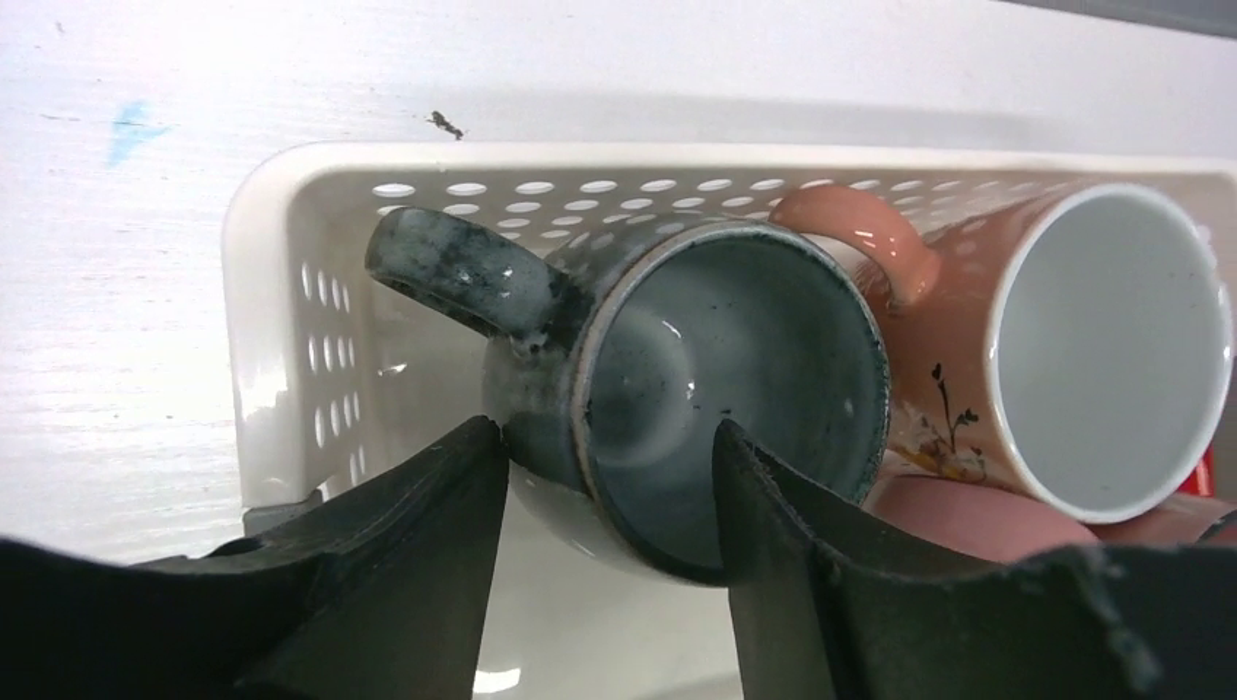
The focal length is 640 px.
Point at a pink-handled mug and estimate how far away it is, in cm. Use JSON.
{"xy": [1049, 306], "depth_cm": 17.0}
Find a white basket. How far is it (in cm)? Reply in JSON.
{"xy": [311, 423], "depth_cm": 11.8}
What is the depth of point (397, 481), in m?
0.101
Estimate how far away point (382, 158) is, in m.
0.116
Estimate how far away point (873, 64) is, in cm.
25.4
